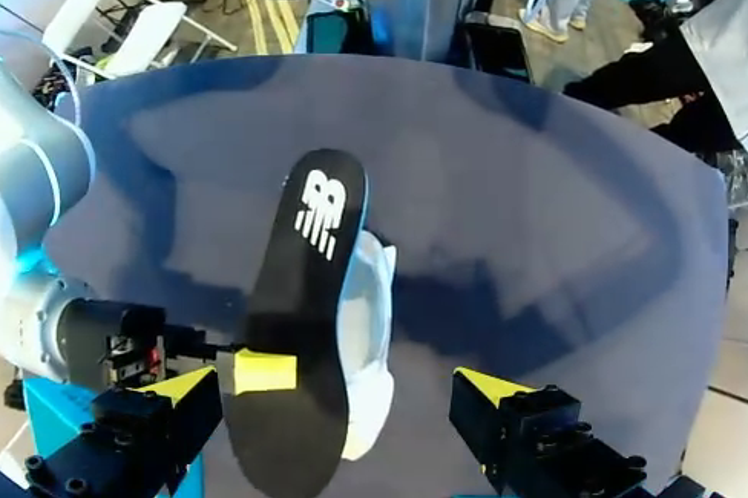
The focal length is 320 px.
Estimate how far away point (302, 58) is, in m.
0.448
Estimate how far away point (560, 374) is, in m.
0.357
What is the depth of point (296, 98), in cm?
44.5
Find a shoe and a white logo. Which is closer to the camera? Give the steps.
Shoe: pixel (532, 25), depth ~ 108.6 cm
White logo: pixel (325, 193), depth ~ 21.8 cm
Compare the depths: 21.8 < 108.6
Answer: white logo
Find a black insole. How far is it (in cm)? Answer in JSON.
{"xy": [287, 434], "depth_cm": 19.3}
